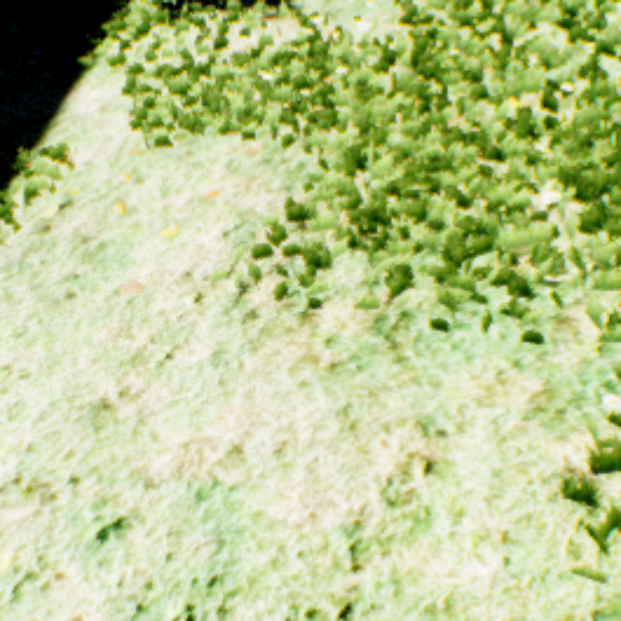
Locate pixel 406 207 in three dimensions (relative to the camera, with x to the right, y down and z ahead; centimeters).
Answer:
(37, -42, 323)

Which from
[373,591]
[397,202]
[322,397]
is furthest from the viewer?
[397,202]

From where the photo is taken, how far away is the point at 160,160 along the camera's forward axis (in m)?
3.97

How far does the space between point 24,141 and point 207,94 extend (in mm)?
1167

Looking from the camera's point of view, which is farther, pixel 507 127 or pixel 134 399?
pixel 507 127

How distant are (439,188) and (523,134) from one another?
0.62 metres

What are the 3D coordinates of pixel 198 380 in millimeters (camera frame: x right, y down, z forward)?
(-382, 233, 2439)

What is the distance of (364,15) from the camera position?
18.8 feet

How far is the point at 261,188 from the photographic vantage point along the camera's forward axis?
11.7 feet

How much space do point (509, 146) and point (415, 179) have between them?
0.43 m

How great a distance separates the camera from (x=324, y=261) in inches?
114

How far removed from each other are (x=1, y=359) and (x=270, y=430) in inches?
43.6

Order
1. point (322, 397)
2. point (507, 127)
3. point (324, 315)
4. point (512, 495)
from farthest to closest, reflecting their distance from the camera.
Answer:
point (507, 127)
point (324, 315)
point (322, 397)
point (512, 495)

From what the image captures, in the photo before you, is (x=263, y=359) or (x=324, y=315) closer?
(x=263, y=359)

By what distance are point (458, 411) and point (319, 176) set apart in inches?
63.3

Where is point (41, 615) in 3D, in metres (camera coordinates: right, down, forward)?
(-0.67, 0.75, 1.74)

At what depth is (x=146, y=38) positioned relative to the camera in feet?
19.8

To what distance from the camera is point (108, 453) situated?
2188 millimetres

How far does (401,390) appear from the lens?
233 centimetres

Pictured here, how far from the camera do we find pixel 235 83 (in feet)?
15.1

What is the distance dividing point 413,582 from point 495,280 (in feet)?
4.10

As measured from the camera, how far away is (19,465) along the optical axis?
7.12 ft

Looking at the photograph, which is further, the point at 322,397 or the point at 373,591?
the point at 322,397
